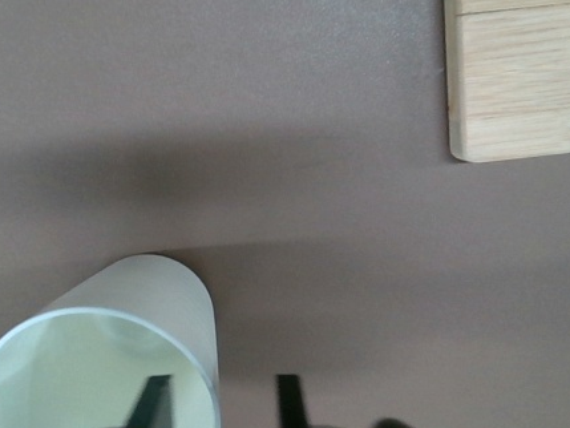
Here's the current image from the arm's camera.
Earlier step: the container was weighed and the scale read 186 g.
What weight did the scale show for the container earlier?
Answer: 186 g
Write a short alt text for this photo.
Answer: A white cup-like container and the corner of a pale wooden object on a plain greyish-brown surface, with dark gripper tips at the bottom edge.
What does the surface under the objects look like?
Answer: Plain, smooth and greyish-brown
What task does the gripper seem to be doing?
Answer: It seems to be reaching for or handling the white cup-like container, though the exact task isn't clear.
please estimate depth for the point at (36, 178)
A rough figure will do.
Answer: 8 inches
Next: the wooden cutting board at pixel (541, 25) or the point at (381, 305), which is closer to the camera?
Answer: the wooden cutting board at pixel (541, 25)
